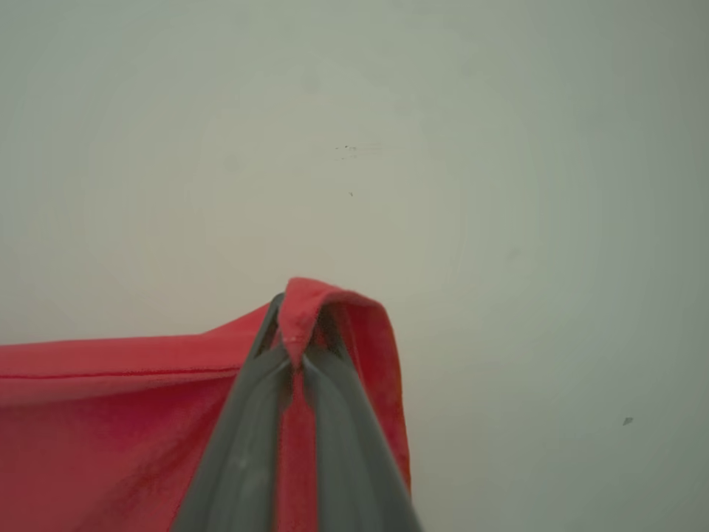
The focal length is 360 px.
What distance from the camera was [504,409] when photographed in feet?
0.77

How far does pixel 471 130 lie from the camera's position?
325 millimetres

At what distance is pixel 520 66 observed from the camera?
1.037 ft

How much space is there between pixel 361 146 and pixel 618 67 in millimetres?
202

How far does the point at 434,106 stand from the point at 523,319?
198 millimetres

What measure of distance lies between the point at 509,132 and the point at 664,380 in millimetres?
207

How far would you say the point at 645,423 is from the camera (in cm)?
23.3

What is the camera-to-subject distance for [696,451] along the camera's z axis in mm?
234

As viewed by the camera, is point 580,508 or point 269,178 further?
point 269,178

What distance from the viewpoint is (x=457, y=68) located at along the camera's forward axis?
1.062 ft

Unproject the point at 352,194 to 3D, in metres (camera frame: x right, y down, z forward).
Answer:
(-0.002, -0.062, 0.327)

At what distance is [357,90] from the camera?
329 mm

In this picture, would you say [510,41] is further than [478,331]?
Yes

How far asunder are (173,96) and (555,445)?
413 mm

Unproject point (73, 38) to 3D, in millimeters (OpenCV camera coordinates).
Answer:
(-264, -216, 323)

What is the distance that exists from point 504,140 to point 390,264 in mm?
156

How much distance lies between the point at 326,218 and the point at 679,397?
0.886 feet

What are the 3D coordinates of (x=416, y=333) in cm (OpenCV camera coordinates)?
(3.8, 4.2, 23.0)

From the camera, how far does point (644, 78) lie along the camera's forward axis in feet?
0.98

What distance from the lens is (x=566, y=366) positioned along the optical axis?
0.23 meters
